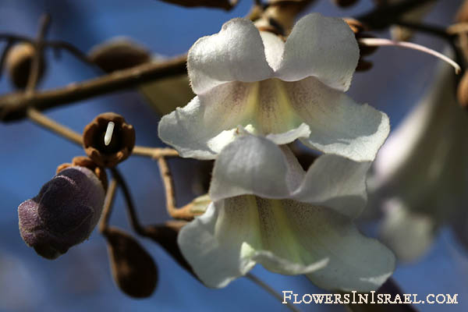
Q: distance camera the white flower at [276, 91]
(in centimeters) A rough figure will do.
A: 22 centimeters.
